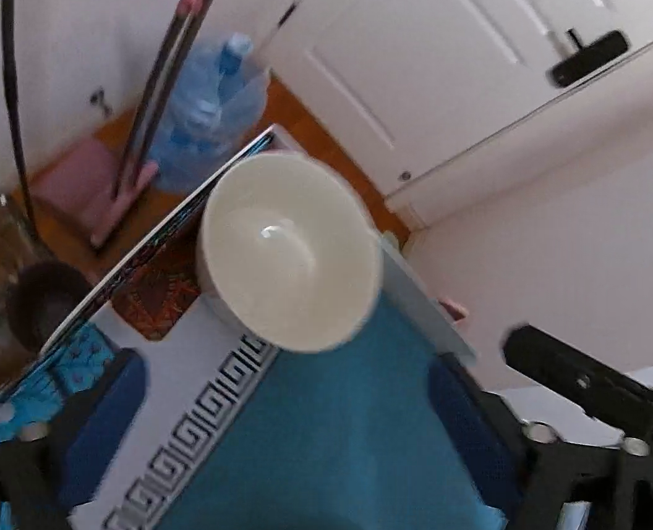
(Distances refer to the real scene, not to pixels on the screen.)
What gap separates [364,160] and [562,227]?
67.4cm

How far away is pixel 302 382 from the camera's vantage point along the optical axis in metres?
0.210

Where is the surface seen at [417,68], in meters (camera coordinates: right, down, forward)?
(0.253, -0.518, 0.882)

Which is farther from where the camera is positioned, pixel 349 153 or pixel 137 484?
pixel 349 153

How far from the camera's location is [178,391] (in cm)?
16.9

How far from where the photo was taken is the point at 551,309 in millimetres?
624

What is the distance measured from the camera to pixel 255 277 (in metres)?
0.201

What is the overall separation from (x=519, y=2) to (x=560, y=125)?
13.14 inches

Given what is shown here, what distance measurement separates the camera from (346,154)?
121.7 centimetres

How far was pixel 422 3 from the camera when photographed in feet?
2.423

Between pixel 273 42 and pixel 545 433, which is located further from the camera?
pixel 273 42

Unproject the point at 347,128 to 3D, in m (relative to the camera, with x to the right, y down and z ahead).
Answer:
(0.074, -0.431, 1.140)

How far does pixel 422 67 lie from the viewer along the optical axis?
2.875ft

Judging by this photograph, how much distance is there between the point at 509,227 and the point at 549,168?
0.220 meters

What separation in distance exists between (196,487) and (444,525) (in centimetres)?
20.3

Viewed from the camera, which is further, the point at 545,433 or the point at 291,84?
the point at 291,84

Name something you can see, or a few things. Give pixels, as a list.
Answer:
- white bowl (289, 256)

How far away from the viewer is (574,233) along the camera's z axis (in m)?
0.702
